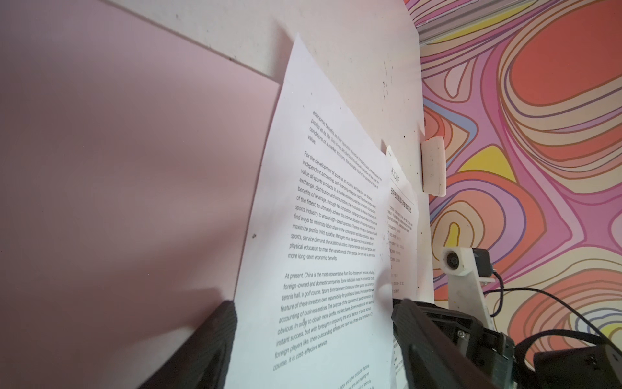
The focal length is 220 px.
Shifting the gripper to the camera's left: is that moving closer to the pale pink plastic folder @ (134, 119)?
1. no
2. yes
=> 2
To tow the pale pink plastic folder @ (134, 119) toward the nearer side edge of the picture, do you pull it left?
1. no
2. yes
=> 2
